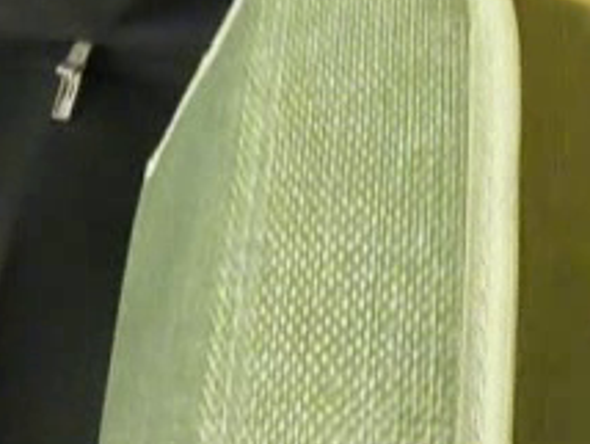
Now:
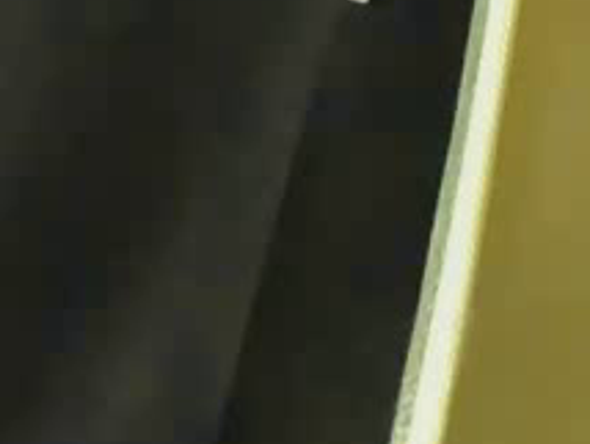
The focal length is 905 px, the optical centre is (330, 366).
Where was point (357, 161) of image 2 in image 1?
[62, 254]
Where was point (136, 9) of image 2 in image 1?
out of view
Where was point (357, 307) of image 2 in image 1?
[65, 379]
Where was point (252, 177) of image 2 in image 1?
out of view
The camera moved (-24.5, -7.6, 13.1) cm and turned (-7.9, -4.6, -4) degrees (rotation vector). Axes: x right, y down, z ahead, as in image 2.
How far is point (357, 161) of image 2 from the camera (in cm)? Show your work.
Same point in image 1: (62, 254)
Lens distortion: too large to triangulate
Depth by eye ≈ 89.0 cm
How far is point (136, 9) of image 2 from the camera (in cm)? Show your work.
Same point in image 1: out of view, so can't triangulate
Depth by eye ≈ 82.0 cm
